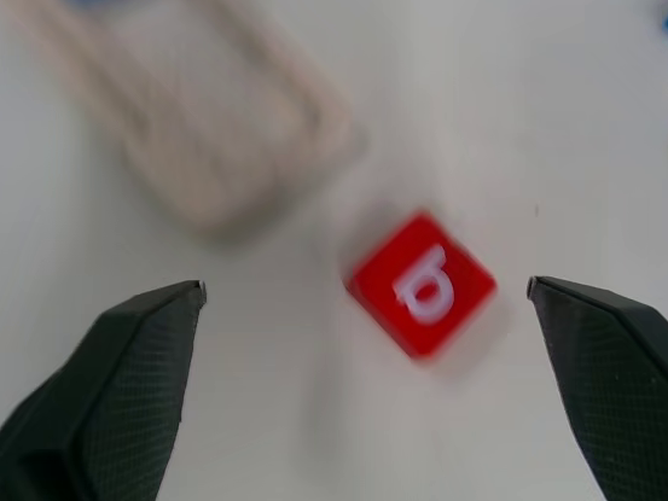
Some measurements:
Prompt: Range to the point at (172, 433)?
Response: ~8.5 cm

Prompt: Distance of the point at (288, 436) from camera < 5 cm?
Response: no

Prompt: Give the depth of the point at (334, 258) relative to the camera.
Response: ~14.7 cm

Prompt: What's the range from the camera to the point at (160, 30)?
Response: ~16.1 cm

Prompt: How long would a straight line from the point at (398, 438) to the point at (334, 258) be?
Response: ~5.5 cm

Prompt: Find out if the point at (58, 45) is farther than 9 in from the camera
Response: no

